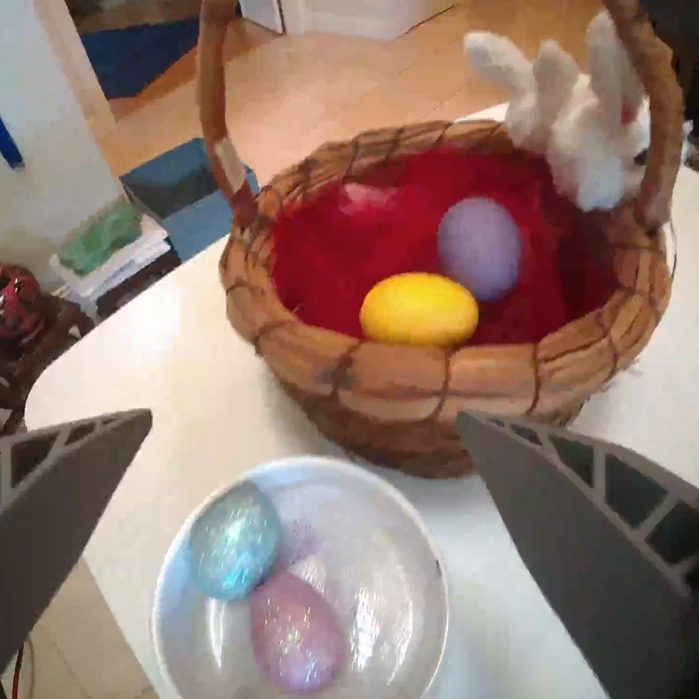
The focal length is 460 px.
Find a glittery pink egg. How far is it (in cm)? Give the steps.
Location: (296, 630)
Edges: (255, 591), (334, 678)
Size in pixels = sqrt((334 - 255)^2 + (678 - 591)^2) = 118 px
True size ≈ 5.1 cm
Distance from the camera = focal length * true size / size in pixels = 460 * 5.1 / 118 = 19.9 cm
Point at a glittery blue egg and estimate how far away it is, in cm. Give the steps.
Location: (234, 541)
Edges: (195, 582), (273, 503)
Size in pixels = sqrt((273 - 195)^2 + (582 - 503)^2) = 111 px
True size ≈ 5.2 cm
Distance from the camera = focal length * true size / size in pixels = 460 * 5.2 / 111 = 21.5 cm
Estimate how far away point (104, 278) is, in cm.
122.6
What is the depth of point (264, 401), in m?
0.332
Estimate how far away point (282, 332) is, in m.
0.212
